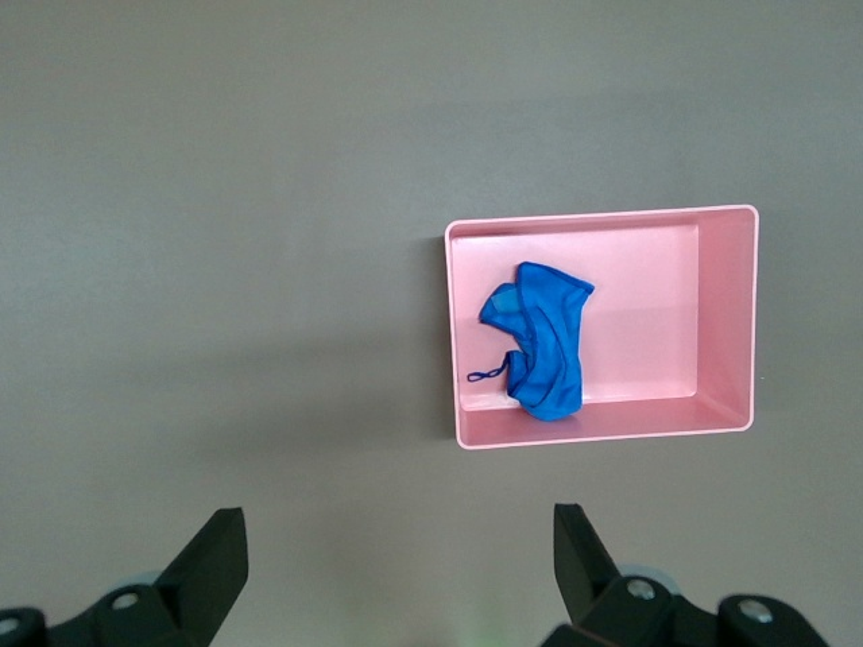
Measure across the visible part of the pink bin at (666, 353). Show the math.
Physical size ≈ 33.3 cm
Edge pixels: (452, 335), (753, 319)
Size in the image = √((753 - 452)² + (335 - 319)²) = 301 px
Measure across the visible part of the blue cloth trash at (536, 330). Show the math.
Physical size ≈ 16.5 cm
Edge pixels: (522, 405), (548, 267)
Size in the image = √((548 - 522)² + (405 - 267)²) = 140 px
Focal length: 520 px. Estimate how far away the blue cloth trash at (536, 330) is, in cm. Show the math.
Depth = focal length × physical size / size in the image = 520 × 16.5 / 140 = 61.3 cm
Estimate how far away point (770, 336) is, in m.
0.646
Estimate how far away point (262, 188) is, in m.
0.613
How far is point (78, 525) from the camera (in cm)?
67.6
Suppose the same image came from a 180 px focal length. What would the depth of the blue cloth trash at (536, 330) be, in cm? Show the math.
Depth = focal length × physical size / size in the image = 180 × 16.5 / 140 = 21.2 cm
